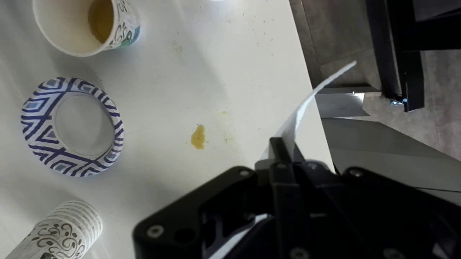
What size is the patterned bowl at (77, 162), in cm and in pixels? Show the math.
True span ≈ 14.4 cm
Opposite edges: (33, 93), (114, 161)
Apparent span = √((114 - 33)² + (161 - 93)²) = 106 px
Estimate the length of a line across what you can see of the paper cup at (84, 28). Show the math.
True span ≈ 11.3 cm
Opposite edges: (39, 28), (139, 28)
Apparent span = 139 - 39 = 100 px
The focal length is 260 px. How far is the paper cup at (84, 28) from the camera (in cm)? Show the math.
Depth = focal length × true span / apparent span = 260 × 11.3 / 100 = 29.4 cm
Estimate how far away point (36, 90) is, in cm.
36.9
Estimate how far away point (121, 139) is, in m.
0.388
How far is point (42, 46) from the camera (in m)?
0.389
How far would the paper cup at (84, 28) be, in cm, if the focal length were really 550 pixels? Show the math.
Depth = focal length × true span / apparent span = 550 × 11.3 / 100 = 62.1 cm
